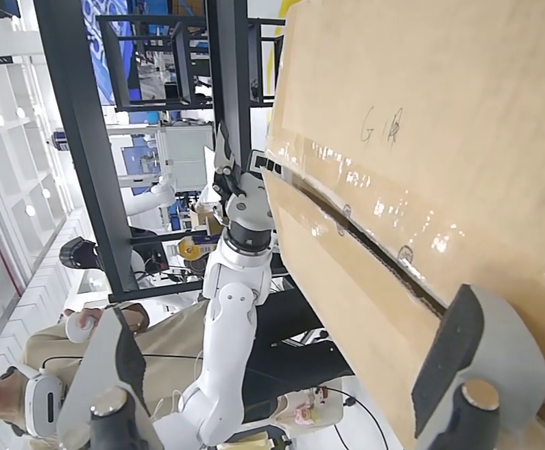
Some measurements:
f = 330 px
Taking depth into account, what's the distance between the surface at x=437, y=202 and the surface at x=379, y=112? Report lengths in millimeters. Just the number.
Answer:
63
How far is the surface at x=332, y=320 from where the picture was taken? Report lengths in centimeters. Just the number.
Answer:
23.0
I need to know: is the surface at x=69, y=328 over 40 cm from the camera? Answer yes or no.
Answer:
Yes
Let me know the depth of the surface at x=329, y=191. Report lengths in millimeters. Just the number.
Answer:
204
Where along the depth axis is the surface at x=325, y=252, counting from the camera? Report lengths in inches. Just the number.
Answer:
8.7
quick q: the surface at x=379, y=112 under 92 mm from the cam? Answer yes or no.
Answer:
No
